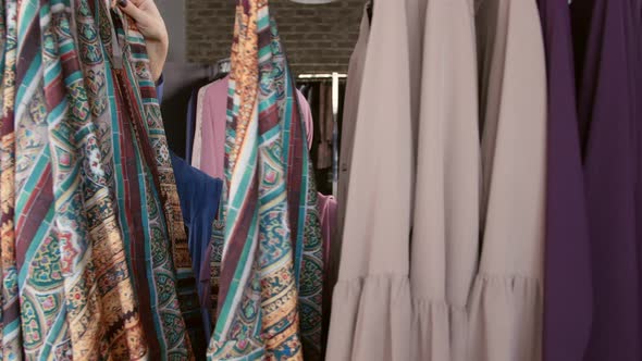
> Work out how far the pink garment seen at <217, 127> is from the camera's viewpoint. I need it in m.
2.77
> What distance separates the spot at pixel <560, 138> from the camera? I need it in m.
1.42
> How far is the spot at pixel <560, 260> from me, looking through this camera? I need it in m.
1.41
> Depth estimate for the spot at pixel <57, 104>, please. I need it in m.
1.36
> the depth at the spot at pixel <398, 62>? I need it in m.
1.44
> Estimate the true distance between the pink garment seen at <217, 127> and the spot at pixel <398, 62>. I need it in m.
1.44
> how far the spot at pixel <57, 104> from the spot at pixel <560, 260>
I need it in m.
1.02
